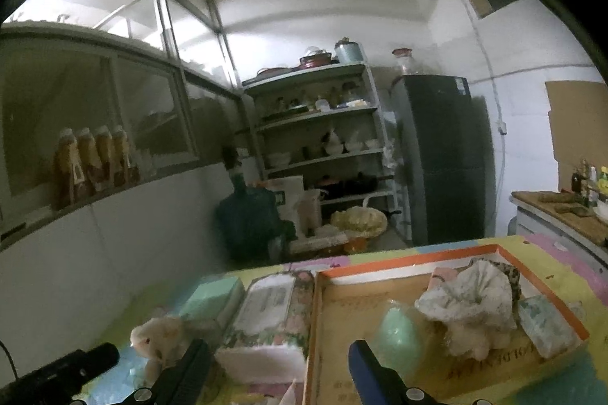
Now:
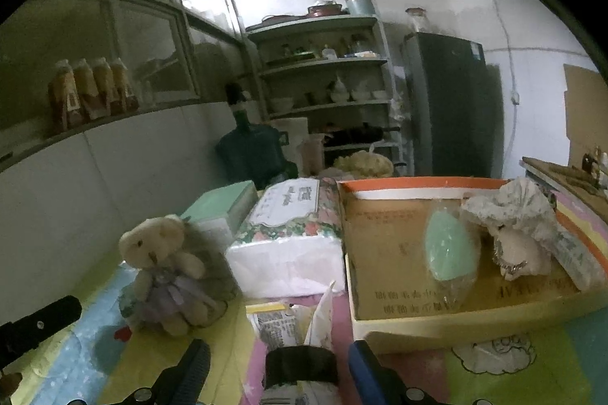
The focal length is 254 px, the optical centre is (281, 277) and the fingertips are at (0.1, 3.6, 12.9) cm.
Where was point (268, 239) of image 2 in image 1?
[246, 346]
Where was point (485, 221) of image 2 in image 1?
[432, 320]
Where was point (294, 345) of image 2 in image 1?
out of view
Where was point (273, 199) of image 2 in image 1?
[253, 302]
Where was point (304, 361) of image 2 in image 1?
out of view
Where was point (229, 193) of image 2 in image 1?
[220, 292]
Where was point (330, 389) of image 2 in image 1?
out of view
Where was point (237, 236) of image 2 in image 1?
[223, 340]
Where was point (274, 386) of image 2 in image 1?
out of view
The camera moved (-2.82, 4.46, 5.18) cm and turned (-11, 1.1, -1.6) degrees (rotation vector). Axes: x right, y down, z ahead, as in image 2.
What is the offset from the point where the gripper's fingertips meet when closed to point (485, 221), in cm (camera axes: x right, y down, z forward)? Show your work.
Same point in image 1: (432, 320)
Lens distortion: too large to triangulate
Depth ≈ 14.2 cm
Right of the camera ≈ 15.5 cm
Down from the camera ≈ -4.3 cm
Offset = (right, down, depth) − fingertips = (15.5, -4.3, 14.2) − (0.1, 3.6, 12.9) = (15.4, -7.9, 1.3) cm
Is that point where the fingertips would close? no
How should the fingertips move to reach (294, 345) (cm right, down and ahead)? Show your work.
Same point in image 1: out of view, so can't triangulate
Depth ≈ 12.8 cm
Right of the camera = (x − centre x) × depth / focal length = (294 − 281) × 12.8 / 254 = 0.7 cm
Down from the camera = (y − centre y) × depth / focal length = (345 − 277) × 12.8 / 254 = 3.4 cm
Offset = (right, down, depth) − fingertips = (0.7, 3.4, 12.8) − (0.1, 3.6, 12.9) = (0.6, -0.2, -0.1) cm
Is that point where the fingertips would close? yes
